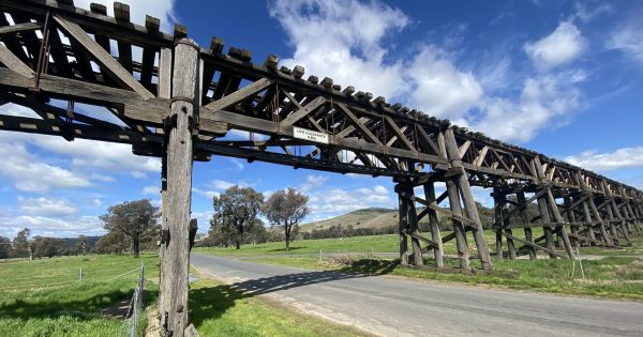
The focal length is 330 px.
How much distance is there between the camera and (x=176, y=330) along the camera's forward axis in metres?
5.67

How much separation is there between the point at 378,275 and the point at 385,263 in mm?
3102

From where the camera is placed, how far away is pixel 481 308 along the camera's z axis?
7.87 meters

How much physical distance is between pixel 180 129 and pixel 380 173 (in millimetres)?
8323

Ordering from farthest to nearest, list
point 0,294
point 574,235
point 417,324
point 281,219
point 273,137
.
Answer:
1. point 281,219
2. point 574,235
3. point 0,294
4. point 273,137
5. point 417,324

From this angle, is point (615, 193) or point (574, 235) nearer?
point (574, 235)

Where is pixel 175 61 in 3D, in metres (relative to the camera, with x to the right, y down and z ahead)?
(-3.13, -2.29, 7.02)

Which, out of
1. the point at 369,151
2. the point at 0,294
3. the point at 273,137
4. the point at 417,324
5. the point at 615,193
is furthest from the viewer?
the point at 615,193

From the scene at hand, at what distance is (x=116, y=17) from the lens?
6.59m

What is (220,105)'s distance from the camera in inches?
308

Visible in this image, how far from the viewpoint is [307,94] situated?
33.8 ft

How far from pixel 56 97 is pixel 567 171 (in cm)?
2889

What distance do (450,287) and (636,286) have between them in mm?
5021

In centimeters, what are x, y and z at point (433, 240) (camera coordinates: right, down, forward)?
(483, 310, 1417)

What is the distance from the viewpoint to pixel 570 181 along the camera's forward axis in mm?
24656

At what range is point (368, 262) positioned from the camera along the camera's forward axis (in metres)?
19.0

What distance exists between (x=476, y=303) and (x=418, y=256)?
637 cm

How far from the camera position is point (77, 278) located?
23312 millimetres

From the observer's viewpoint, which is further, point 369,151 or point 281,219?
point 281,219

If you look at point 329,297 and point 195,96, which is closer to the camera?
point 195,96

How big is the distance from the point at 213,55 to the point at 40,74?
11.3 ft

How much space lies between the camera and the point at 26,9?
19.6 feet

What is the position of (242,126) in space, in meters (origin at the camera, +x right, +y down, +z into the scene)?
(-1.95, -1.04, 8.14)
